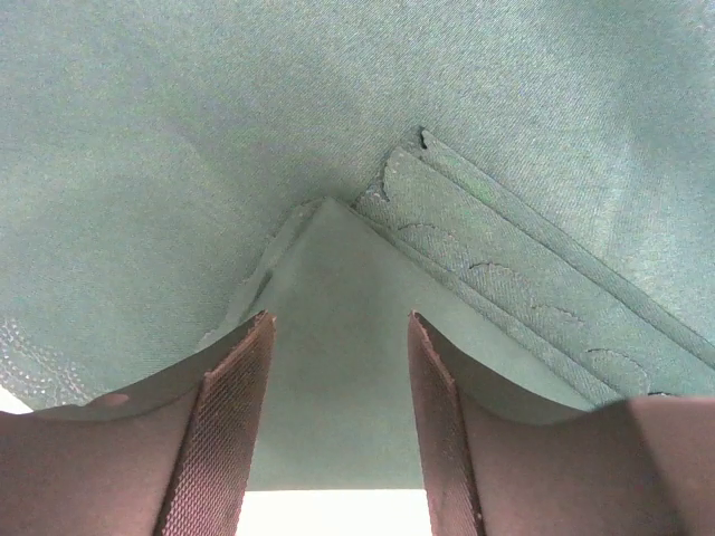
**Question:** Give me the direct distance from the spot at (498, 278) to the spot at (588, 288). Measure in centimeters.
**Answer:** 4cm

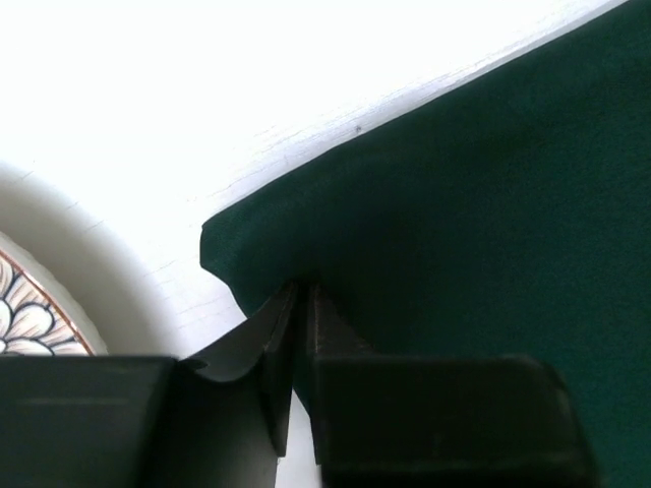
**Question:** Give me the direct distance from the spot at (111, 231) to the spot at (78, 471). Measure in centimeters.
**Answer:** 14cm

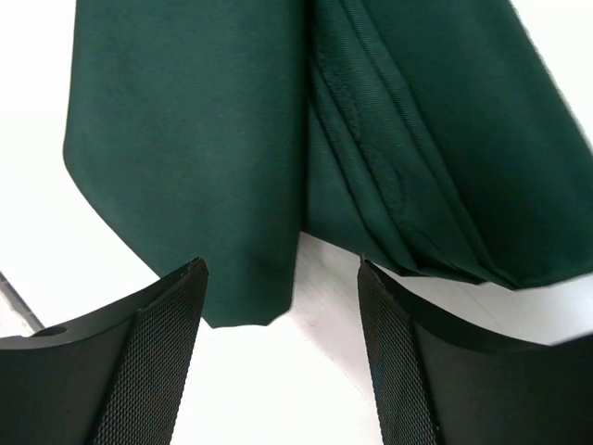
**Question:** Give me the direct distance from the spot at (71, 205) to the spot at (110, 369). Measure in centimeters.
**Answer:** 29cm

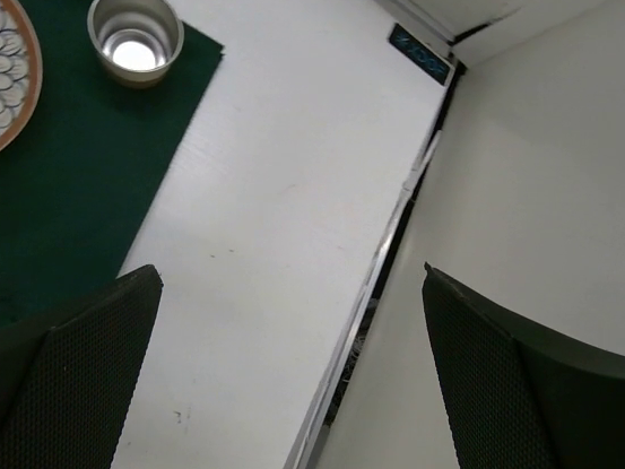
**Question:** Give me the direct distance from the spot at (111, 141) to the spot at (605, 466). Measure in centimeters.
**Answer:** 48cm

